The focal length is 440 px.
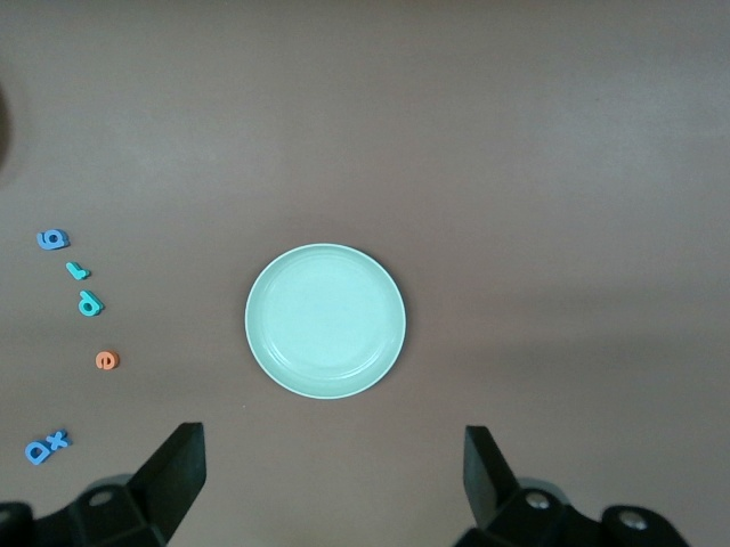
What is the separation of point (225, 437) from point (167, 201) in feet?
1.06

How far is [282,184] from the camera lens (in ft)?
1.78

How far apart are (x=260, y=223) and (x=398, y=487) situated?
400 mm

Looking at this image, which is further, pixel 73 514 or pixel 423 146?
pixel 423 146

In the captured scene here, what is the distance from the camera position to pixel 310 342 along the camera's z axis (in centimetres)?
56.8

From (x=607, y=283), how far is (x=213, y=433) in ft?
1.82

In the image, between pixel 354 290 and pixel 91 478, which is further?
pixel 91 478

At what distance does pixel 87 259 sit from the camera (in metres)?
0.57

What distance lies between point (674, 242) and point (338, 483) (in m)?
0.54

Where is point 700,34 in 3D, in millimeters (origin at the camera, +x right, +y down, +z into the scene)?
(382, -276, 503)

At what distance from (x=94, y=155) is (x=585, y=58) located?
0.60m

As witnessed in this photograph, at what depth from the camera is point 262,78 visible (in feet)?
1.72

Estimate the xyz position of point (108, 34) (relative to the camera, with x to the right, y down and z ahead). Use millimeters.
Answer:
(-309, -287, 521)

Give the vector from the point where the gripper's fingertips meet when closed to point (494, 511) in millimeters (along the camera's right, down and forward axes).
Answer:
(44, 2, -48)

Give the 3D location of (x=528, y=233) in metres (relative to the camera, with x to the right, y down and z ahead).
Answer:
(0.198, -0.052, 0.543)

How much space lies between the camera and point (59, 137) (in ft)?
1.78

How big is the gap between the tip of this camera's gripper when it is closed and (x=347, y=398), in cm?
43.4

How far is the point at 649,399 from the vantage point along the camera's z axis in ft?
1.88

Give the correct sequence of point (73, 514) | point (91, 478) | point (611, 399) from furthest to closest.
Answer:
point (91, 478)
point (611, 399)
point (73, 514)

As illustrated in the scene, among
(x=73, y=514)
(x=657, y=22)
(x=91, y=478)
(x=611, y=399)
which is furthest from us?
(x=91, y=478)

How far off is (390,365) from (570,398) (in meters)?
0.24

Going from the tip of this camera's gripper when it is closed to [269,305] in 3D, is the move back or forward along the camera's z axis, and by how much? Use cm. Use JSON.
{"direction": "forward", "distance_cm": 39.4}

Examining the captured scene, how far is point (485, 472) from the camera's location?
120mm

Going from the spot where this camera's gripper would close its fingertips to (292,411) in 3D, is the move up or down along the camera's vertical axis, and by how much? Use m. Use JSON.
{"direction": "down", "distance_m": 0.124}

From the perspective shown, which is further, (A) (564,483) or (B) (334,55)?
(A) (564,483)

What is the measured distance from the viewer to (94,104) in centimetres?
53.4

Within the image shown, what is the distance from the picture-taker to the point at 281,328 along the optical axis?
565 millimetres
